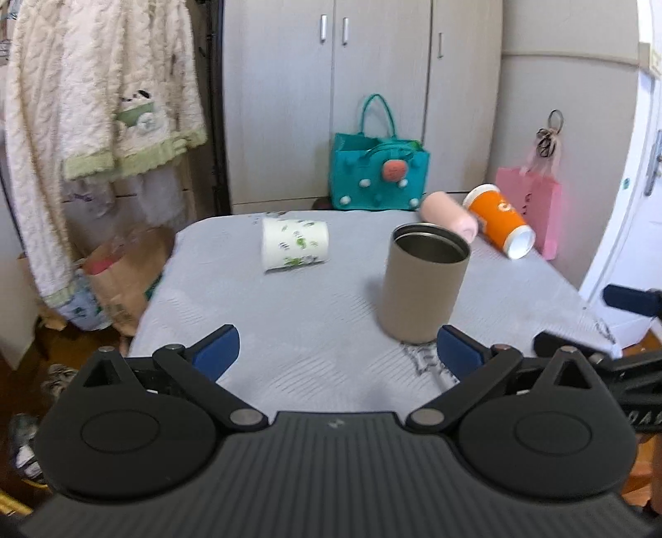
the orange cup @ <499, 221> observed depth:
47.1 centimeters
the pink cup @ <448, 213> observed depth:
47.2 centimeters
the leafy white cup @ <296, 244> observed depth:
37.4 centimeters
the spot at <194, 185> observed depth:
116.7 centimeters
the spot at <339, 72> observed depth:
88.6 centimeters
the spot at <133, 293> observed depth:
85.7 centimeters
